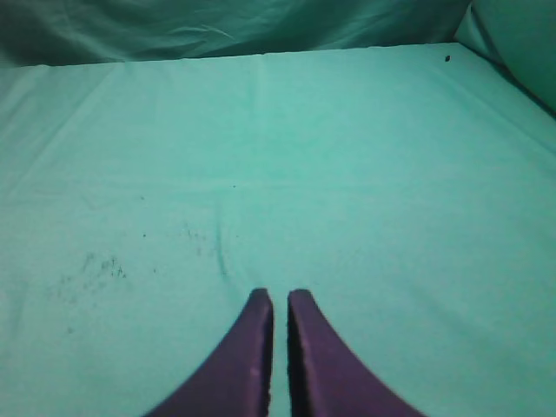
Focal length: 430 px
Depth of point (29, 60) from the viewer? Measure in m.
Approx. 0.73 m
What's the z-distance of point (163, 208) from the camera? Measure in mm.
Approx. 380 mm
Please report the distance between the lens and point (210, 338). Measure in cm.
Approx. 27 cm
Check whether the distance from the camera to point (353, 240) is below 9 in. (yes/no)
No
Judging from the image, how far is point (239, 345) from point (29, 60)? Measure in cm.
Approx. 81 cm
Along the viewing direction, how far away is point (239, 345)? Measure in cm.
Approx. 8 cm
